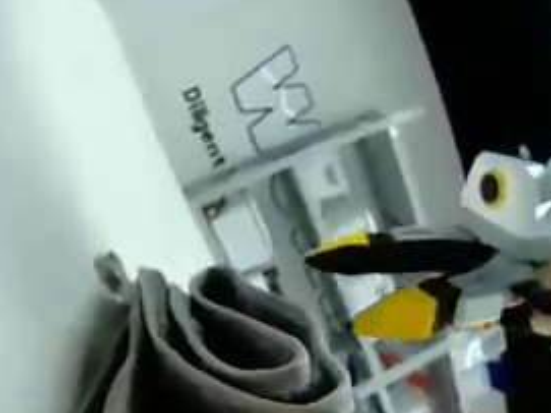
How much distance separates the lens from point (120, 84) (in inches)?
26.00

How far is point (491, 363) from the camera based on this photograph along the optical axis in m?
3.615

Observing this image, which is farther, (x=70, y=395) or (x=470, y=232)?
(x=470, y=232)

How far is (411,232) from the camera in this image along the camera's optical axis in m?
0.321

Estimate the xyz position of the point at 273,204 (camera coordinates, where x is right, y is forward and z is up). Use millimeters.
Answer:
(-14, 2851, 14)

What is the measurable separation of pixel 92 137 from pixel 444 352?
2897mm

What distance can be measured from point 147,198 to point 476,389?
3.242m

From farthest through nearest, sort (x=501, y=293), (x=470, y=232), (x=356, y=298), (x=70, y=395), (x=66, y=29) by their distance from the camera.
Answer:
(x=356, y=298) > (x=66, y=29) > (x=470, y=232) > (x=501, y=293) > (x=70, y=395)

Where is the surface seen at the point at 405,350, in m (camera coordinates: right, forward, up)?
(1.028, 3.176, -1.137)

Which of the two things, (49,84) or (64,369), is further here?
(49,84)

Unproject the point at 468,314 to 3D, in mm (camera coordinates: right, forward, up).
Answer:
(127, 258, -69)

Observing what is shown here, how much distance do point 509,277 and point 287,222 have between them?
8.649 feet

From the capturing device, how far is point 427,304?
0.257m

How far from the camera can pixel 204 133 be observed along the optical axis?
268.1 centimetres

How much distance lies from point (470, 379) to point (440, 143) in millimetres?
1806

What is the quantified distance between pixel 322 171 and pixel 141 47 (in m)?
1.346

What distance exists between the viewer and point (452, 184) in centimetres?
313.5

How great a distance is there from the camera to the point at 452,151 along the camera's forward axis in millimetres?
3082

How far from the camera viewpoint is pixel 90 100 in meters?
0.376

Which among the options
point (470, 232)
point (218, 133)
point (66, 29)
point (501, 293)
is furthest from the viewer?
point (218, 133)

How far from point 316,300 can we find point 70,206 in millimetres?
2924

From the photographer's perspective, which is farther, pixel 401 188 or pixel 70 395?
pixel 401 188

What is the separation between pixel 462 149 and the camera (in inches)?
119.26
